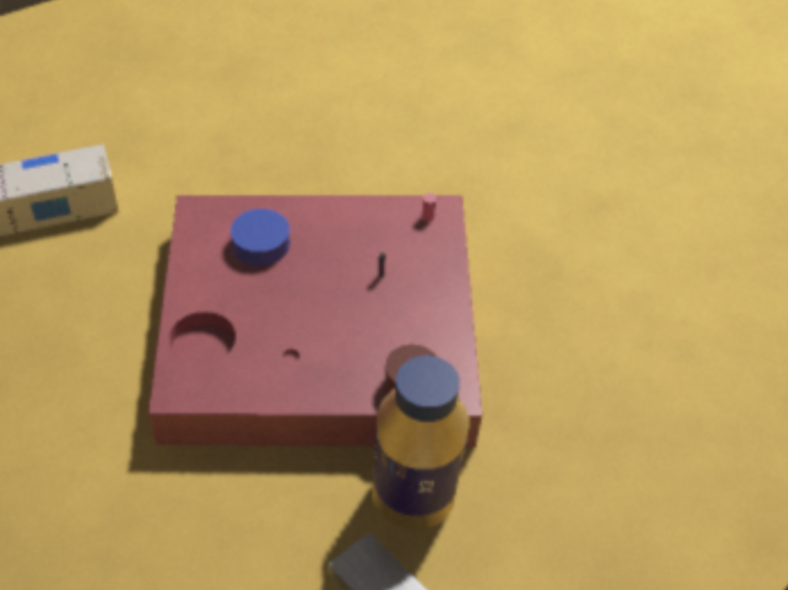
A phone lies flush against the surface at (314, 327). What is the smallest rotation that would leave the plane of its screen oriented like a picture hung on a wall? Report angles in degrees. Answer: 90°
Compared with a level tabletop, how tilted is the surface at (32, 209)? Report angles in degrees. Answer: 90°
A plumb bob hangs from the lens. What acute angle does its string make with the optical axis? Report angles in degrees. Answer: 41°
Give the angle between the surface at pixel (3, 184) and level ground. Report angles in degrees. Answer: 1°
